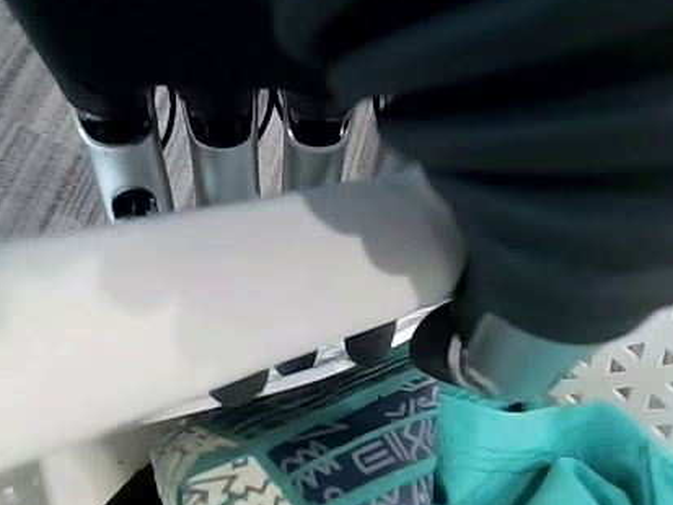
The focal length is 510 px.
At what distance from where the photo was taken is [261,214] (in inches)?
3.15

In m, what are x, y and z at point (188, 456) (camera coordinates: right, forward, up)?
(-0.030, 0.096, -0.041)

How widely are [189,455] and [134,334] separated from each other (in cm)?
4.2

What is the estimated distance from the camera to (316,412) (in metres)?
0.106

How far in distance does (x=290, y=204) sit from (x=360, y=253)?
0.047 ft

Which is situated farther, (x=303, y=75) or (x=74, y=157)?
(x=74, y=157)

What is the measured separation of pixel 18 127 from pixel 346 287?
67.1 cm

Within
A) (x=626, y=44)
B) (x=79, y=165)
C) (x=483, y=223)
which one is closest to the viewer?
(x=626, y=44)

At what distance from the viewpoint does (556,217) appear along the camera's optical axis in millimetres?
69

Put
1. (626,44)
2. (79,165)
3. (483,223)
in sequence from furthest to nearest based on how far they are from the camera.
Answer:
(79,165) → (483,223) → (626,44)

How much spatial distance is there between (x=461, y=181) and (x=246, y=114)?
0.055m

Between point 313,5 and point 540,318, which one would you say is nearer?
point 313,5

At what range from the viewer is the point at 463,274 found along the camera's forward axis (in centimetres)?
9.5

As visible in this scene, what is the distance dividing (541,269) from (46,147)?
681mm

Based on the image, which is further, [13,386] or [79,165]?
[79,165]

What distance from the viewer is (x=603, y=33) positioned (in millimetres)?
54

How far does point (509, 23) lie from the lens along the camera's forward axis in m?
0.057

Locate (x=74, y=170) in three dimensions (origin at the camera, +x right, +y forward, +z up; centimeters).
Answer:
(-33.5, 63.0, 10.5)

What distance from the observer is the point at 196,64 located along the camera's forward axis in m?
0.076

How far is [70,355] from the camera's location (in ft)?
0.206

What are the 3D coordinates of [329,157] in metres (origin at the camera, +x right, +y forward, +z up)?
(-0.002, 0.128, 0.023)

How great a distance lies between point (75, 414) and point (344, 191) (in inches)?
2.15

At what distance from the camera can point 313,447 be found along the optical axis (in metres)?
0.097
